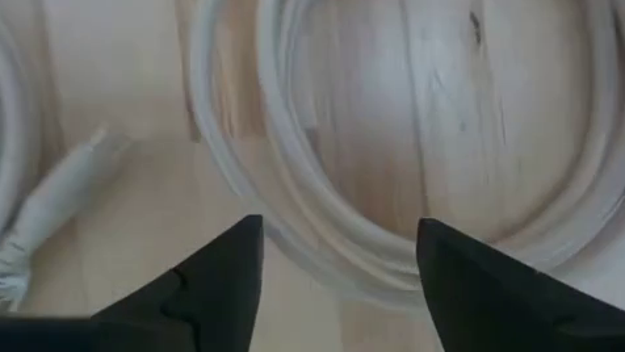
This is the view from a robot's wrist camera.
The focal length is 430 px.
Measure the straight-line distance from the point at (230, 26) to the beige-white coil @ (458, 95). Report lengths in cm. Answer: About 8.2 centimetres.
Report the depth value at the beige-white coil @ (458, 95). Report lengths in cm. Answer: About 14.8 centimetres.
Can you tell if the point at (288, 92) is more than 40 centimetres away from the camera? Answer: No.
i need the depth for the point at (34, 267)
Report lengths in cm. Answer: About 14.6 centimetres.
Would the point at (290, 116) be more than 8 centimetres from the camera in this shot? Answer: Yes.
